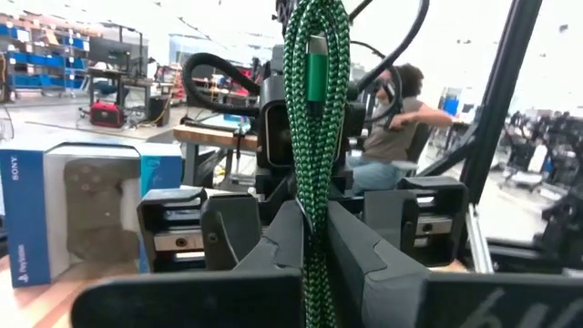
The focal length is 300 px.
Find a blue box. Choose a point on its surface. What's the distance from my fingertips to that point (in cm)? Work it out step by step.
Where the fingertips would meet: pixel (320, 217), depth ≈ 11.0 cm
Blue box: pixel (77, 182), depth ≈ 34.2 cm
Forward = object depth - fingertip depth = 34.2 - 11.0 = 23.2 cm
Right of the fingertips ≈ -26.3 cm
Down from the fingertips ≈ 0.0 cm
Straight-line distance = sqrt(forward^2 + right^2 + down^2) = sqrt(23.2^2 + (-26.3)^2 + 0.0^2) = 35.1 cm
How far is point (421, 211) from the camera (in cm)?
17.8
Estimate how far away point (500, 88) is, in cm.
50.3
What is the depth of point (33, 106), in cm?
436.4
